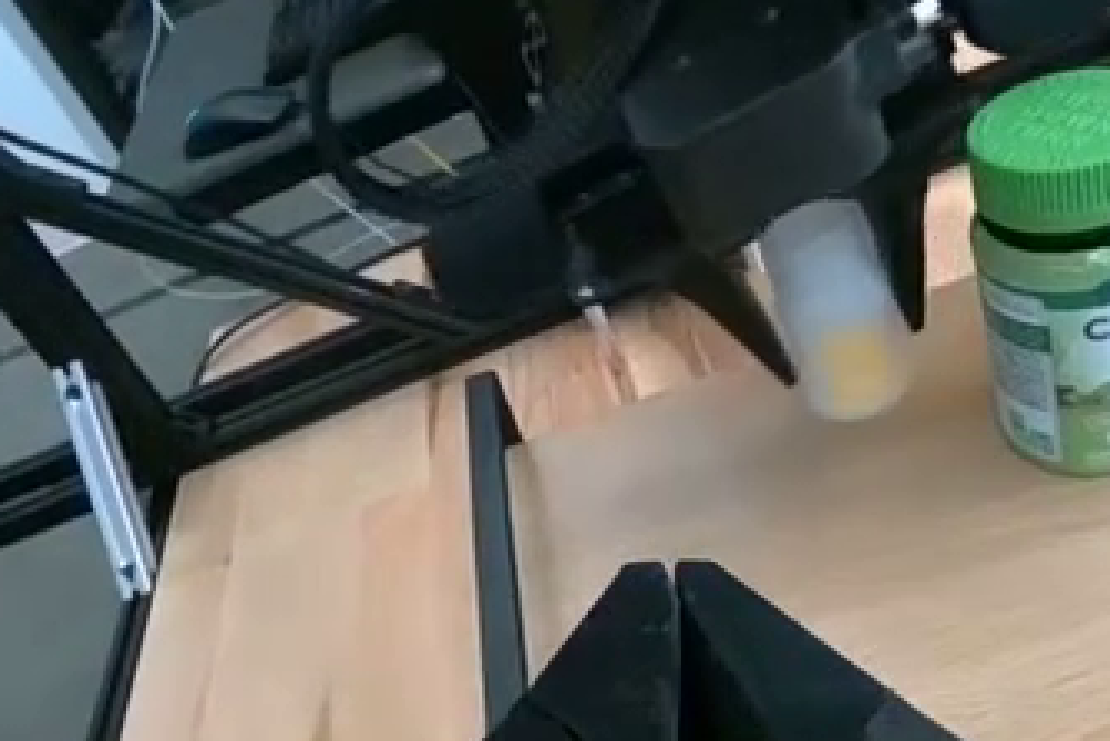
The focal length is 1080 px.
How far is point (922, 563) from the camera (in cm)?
28.5
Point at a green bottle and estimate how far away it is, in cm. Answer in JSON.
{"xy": [1081, 220], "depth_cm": 23.7}
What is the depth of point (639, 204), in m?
0.274
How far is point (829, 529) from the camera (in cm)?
30.4
